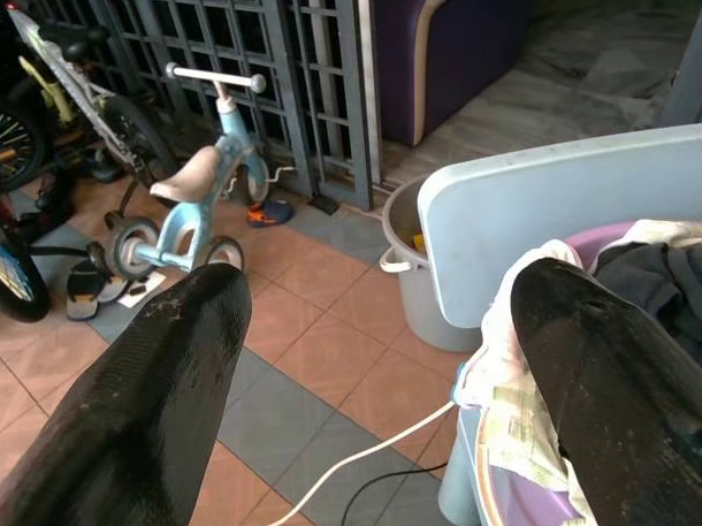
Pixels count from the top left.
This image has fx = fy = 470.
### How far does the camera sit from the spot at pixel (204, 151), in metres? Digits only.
1.244

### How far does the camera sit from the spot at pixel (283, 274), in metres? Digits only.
1.264

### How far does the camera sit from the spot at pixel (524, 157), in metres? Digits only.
0.418

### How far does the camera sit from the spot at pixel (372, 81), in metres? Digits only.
1.255

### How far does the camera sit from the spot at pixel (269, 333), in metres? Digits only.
1.132

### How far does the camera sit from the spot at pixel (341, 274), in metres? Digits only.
1.234

